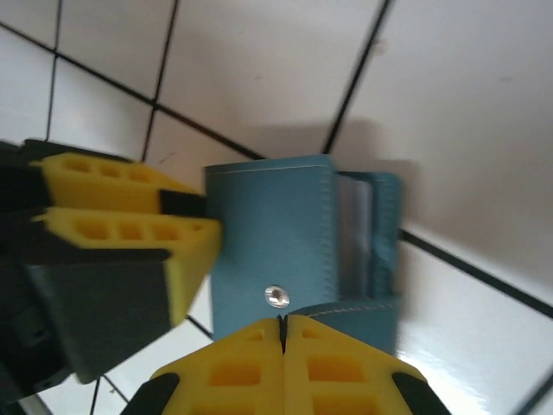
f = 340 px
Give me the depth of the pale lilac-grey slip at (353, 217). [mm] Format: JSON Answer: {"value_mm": 118}
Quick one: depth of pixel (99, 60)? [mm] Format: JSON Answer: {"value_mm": 197}
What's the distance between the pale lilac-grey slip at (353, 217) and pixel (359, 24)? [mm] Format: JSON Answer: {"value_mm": 68}
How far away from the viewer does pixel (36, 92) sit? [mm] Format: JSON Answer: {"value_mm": 238}
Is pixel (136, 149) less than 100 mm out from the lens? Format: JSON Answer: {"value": false}
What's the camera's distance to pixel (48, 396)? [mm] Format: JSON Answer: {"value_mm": 306}
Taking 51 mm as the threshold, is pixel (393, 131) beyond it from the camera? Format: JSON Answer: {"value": true}
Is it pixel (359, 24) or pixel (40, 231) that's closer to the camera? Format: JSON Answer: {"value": "pixel (40, 231)"}
